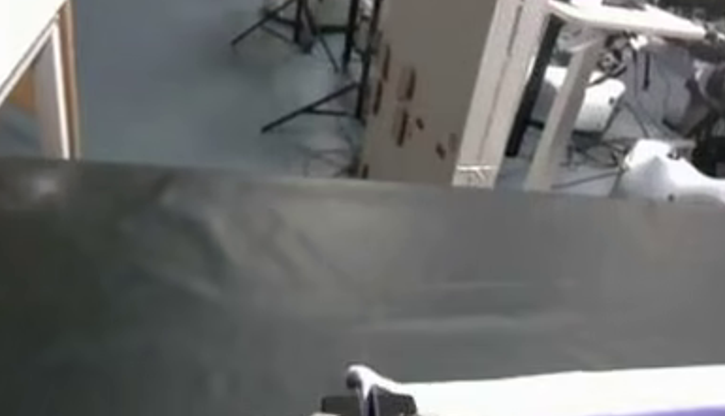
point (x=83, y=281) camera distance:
0.399 m
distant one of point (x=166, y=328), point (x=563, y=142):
point (x=563, y=142)
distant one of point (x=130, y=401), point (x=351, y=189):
point (x=351, y=189)
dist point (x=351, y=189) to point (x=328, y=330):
0.188 m
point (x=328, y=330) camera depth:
0.402 m
